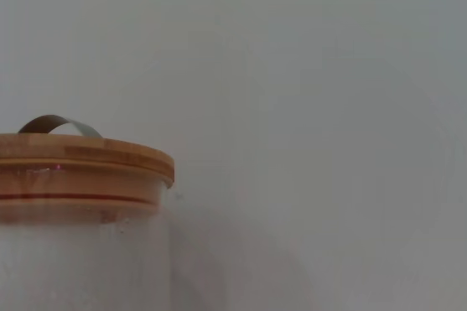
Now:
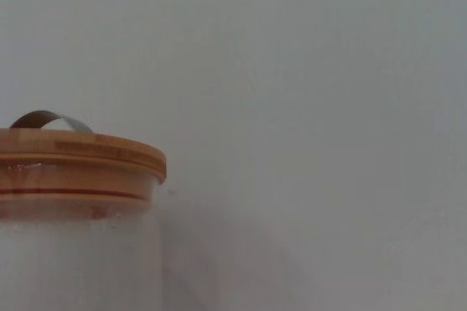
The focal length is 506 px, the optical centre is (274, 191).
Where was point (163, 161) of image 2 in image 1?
[172, 165]
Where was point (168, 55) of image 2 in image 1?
[176, 59]
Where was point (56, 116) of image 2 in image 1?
[65, 121]
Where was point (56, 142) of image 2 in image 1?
[65, 147]
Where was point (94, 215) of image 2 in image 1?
[103, 220]
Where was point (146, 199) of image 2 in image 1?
[154, 203]
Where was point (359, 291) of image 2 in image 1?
[368, 296]
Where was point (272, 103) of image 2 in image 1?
[280, 107]
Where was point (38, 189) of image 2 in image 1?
[47, 194]
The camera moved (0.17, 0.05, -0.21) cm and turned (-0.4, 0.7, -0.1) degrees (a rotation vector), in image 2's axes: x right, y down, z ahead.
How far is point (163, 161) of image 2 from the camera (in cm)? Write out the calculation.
In image 1: (172, 165)
Lens distortion: small
Corrected for the turn = (172, 165) rotated by (0.4, -0.7, 0.1) degrees = (166, 161)
Shift in x = 166 - 163 = 3 px, too small to triangulate
Depth by eye ~ 32.7 cm
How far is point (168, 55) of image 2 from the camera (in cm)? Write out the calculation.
In image 1: (176, 59)
Lens distortion: small
Corrected for the turn = (176, 59) rotated by (0.4, -0.7, 0.1) degrees = (170, 55)
Shift in x = 170 - 168 = 2 px, too small to triangulate
Depth by eye ~ 43.0 cm
